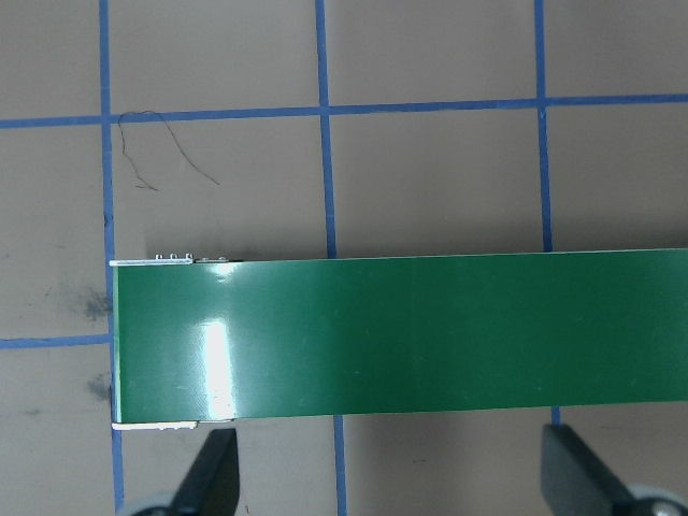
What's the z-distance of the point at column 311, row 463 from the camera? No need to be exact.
I'd estimate 542 mm.

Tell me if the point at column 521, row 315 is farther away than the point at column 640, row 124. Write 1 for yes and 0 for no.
0

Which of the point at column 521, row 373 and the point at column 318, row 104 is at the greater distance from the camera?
The point at column 318, row 104 lies farther out.

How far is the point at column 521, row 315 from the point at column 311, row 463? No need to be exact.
It comes to 276 mm.

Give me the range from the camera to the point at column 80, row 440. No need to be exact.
537 mm.

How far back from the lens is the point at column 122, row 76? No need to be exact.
The camera is 547 mm from the point at column 122, row 76.

